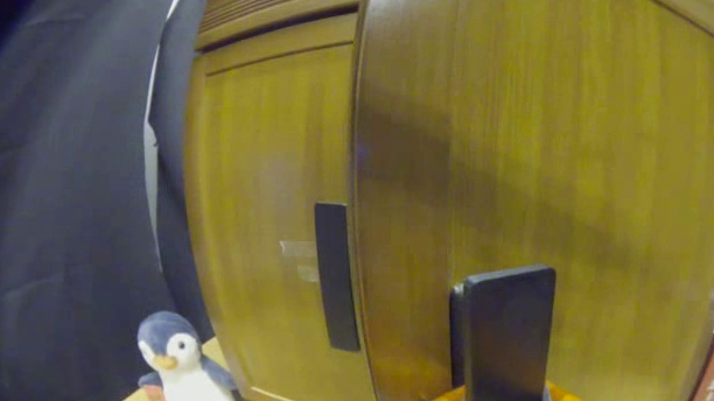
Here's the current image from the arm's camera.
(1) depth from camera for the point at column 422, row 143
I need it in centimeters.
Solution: About 13.0 cm from the camera.
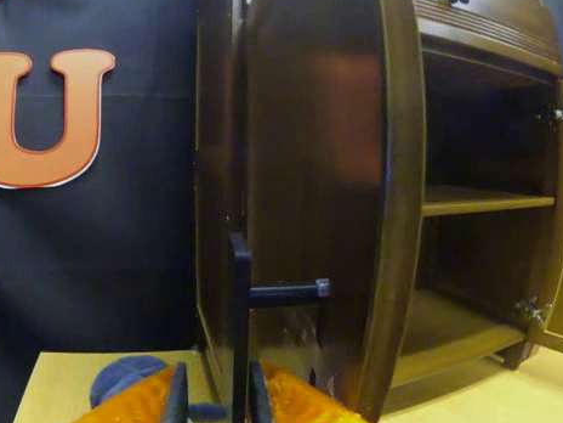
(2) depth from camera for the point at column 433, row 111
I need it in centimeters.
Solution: About 77.9 cm from the camera.
